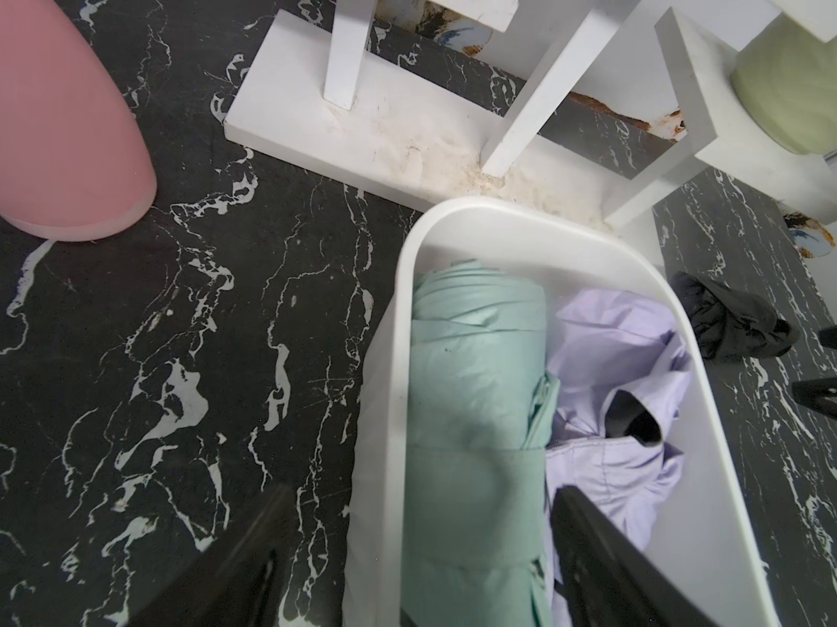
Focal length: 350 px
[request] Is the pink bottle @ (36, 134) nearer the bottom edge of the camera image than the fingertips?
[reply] No.
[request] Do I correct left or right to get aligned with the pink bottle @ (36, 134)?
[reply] Left.
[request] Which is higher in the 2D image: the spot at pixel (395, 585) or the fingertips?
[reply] The fingertips.
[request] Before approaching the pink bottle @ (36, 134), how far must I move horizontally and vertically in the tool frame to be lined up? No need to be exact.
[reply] Left by 7 inches and up by 3 inches.
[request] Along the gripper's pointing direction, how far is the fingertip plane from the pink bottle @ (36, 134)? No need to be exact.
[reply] About 4 inches.
